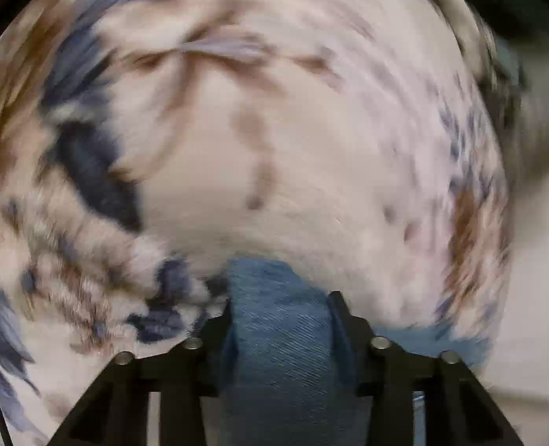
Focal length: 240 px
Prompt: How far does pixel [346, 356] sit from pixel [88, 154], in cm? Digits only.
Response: 12

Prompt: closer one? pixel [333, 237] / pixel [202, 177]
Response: pixel [202, 177]

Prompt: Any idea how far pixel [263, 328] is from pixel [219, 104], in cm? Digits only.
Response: 9

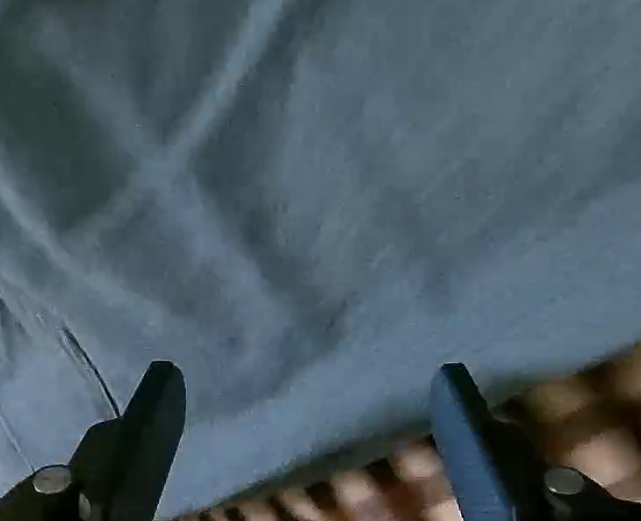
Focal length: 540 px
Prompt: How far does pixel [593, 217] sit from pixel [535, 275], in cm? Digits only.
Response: 2

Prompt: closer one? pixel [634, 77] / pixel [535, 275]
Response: pixel [634, 77]

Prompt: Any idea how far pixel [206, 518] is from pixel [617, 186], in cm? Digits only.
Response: 20

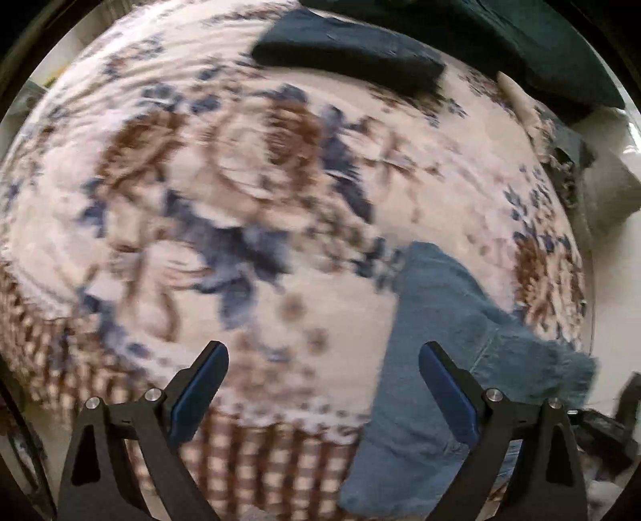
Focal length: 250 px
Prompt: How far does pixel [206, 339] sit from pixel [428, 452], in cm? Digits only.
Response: 26

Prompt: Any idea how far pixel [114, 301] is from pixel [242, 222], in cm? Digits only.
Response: 17

